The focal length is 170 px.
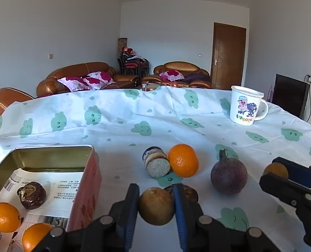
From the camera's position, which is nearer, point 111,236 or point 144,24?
point 111,236

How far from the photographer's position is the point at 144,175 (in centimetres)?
22.3

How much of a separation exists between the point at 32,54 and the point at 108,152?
2.769 metres

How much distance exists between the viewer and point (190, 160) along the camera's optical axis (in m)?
0.206

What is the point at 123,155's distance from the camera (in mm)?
266

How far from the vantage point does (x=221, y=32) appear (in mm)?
3626

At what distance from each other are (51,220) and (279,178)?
9.12 inches

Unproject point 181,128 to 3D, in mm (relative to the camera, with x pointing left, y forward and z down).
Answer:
(-55, 352, 5)

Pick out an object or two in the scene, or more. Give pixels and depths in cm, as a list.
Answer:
- tablecloth [150,124]: 37.8 cm
- purple fruit [228,176]: 17.3 cm
- pink tin [86,186]: 14.6 cm
- brownish fruit [156,206]: 9.4 cm

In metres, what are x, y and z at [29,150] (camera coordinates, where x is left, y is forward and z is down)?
(0.189, 0.193, 0.029)

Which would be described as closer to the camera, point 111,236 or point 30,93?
point 111,236

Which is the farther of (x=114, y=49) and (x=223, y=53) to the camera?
(x=114, y=49)

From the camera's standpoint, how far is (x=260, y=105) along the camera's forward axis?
0.422 meters

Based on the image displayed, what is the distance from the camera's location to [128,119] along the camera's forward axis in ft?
1.347

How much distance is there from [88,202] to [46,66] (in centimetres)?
298.8

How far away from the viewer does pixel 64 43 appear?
251.3 centimetres

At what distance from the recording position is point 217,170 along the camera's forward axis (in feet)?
0.609

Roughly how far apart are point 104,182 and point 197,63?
14.478 ft
